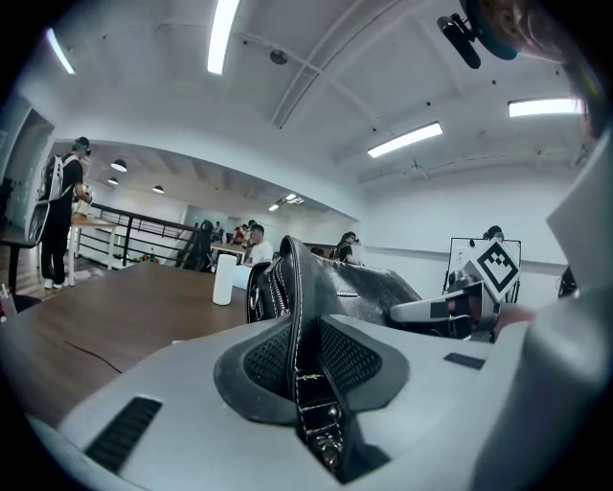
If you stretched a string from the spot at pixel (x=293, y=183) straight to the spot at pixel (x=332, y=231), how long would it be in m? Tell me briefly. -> Close to 2.47 meters.
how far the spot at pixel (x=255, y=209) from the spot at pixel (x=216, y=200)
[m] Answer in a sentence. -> The distance is about 1.50 meters.
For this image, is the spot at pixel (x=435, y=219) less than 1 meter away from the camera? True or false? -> False
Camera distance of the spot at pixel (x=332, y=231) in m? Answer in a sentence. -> The spot at pixel (x=332, y=231) sits about 4.84 meters away.
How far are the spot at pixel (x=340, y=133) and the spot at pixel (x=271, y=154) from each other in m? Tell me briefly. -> Straight line: 1.46 meters.
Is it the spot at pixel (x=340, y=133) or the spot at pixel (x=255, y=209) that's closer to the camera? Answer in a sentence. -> It looks like the spot at pixel (x=340, y=133) is nearer.
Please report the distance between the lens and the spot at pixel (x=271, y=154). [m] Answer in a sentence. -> I'd estimate 2.53 meters.
